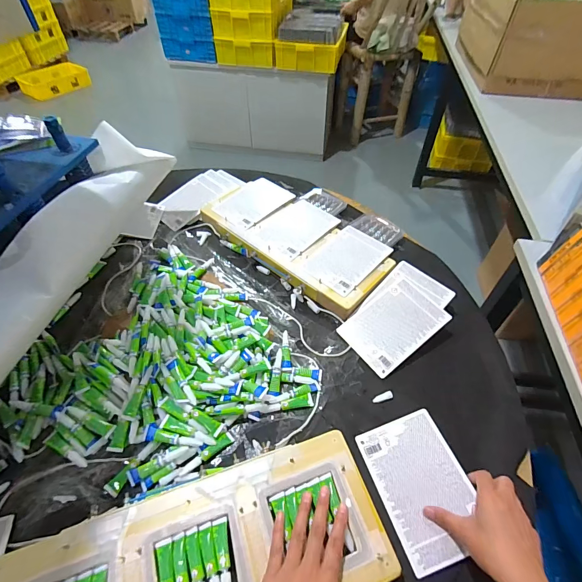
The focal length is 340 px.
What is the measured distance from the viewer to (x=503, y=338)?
149.0 cm

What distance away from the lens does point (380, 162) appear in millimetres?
2539

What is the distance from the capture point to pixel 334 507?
0.419 m

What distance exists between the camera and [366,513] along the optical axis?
1.360ft

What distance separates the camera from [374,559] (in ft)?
1.272

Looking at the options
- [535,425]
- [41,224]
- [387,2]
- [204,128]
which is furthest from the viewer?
[204,128]

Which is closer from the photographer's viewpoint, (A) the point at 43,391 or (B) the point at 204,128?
(A) the point at 43,391

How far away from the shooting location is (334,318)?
2.106 ft

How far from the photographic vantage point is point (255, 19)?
1.912 metres

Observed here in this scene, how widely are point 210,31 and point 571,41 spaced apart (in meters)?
1.786

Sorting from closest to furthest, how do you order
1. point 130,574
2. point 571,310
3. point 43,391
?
point 130,574 → point 43,391 → point 571,310

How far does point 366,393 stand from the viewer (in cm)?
55.2

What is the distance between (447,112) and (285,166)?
110.5cm

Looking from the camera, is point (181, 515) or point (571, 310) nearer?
point (181, 515)

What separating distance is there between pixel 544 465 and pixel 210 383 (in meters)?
1.250

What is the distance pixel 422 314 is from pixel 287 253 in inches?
11.12

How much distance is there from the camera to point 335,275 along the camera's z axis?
662 mm

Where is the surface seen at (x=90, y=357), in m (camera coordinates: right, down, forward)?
(-0.325, 0.109, 0.558)

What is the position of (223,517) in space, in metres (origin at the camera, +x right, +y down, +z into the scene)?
(-0.081, 0.273, 0.415)

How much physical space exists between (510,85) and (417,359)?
51.90 inches

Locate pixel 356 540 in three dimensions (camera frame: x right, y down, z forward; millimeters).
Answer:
(75, 289, 398)

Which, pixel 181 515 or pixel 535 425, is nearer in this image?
pixel 181 515

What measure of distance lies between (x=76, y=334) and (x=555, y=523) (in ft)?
4.705
